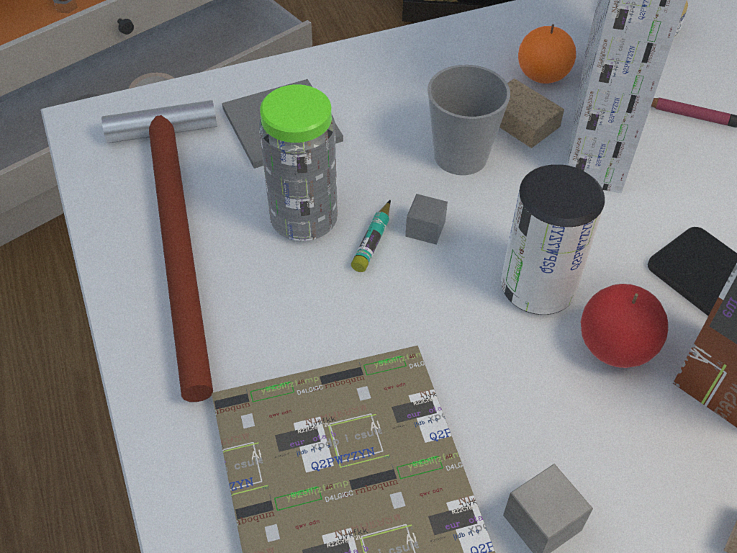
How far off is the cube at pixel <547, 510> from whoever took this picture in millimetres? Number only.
606
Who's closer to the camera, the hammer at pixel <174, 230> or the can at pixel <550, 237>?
can
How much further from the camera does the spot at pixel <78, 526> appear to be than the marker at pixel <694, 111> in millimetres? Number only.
564
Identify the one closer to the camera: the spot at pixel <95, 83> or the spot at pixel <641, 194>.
spot at pixel <641, 194>
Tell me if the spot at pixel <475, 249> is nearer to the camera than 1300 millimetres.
Yep
